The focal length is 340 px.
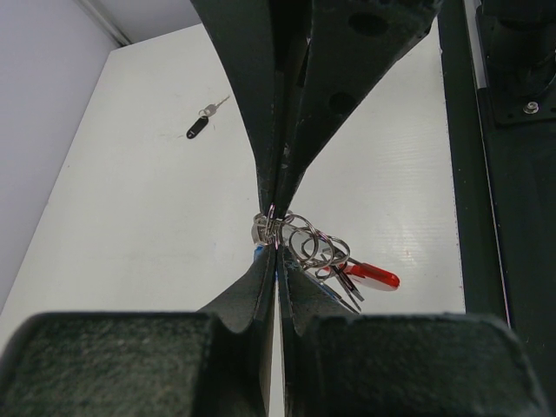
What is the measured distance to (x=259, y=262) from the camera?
0.12m

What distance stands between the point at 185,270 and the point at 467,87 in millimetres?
437

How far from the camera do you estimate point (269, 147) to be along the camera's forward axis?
0.395 feet

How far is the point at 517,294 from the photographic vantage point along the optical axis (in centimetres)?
31.5

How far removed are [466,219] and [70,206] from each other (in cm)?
63.6

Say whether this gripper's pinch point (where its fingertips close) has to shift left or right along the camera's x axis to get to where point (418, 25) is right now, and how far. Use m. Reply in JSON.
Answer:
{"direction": "right", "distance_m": 0.029}

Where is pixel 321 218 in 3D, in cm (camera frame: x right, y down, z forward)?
(5.2, 0.6, 42.4)

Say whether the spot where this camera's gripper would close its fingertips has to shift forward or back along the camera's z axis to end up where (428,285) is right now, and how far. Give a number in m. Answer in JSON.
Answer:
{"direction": "forward", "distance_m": 0.199}

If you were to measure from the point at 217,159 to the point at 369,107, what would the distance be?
0.24 metres

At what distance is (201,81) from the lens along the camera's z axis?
2.049ft

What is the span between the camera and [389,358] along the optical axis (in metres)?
0.03

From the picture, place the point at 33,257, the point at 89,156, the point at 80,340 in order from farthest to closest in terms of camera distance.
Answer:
the point at 89,156, the point at 33,257, the point at 80,340

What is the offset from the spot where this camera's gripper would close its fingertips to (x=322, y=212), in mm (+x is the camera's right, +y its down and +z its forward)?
(56, -19, 277)

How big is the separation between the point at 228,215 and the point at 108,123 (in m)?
0.39

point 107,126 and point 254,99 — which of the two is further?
point 107,126

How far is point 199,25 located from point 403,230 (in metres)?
0.60

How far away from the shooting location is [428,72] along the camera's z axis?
45.3 centimetres

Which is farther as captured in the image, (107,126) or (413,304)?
(107,126)

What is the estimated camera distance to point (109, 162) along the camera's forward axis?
24.74 inches

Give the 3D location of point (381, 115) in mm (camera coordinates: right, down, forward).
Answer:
(136, -131, 452)

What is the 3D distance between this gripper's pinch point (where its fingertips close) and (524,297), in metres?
0.29

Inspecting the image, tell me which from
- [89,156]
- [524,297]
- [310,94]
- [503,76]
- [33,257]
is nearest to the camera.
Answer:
[310,94]

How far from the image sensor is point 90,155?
658 mm

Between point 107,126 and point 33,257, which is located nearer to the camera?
point 33,257

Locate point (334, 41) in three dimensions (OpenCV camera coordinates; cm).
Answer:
(1.2, -4.0, 7.8)

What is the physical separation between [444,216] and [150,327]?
1.274 ft

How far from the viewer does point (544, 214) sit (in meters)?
0.33
